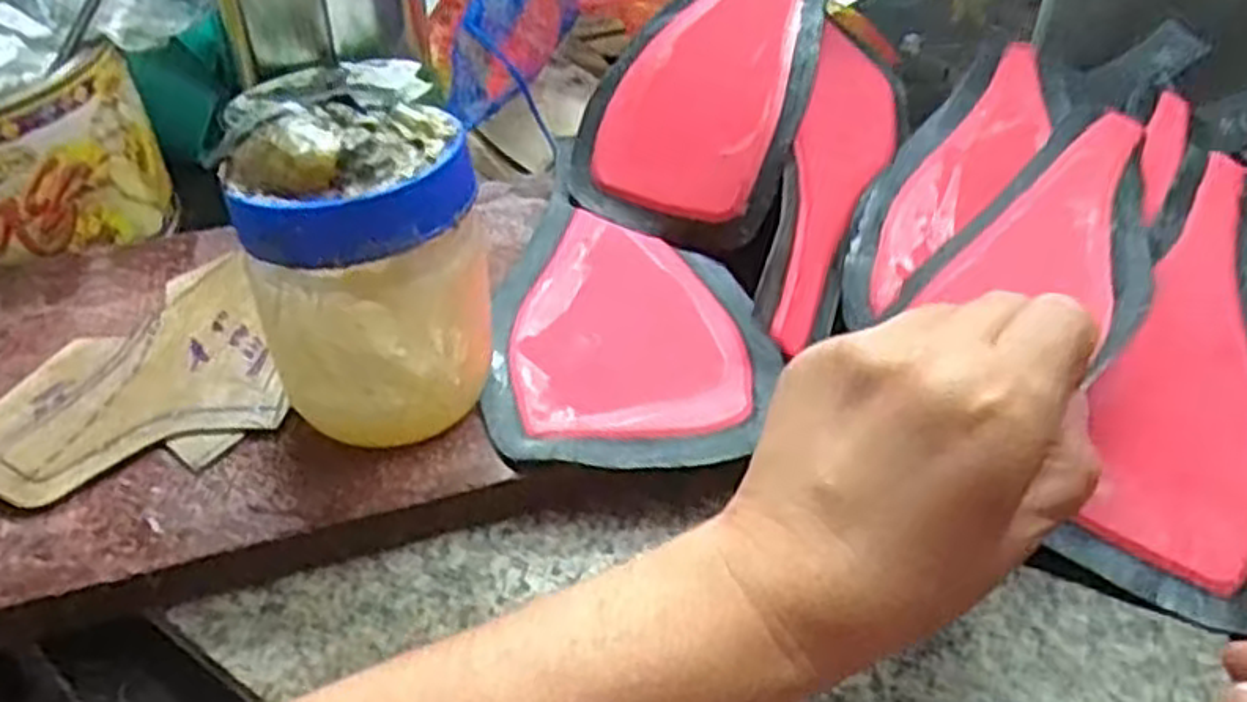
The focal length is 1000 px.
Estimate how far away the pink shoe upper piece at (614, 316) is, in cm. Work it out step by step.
Edges: (492, 360), (783, 360)
Actual size ~ 11.4 cm
Apparent size = 783 - 492 = 291 px
Distance = focal length * actual size / apparent size = 1000 * 11.4 / 291 = 39.2 cm
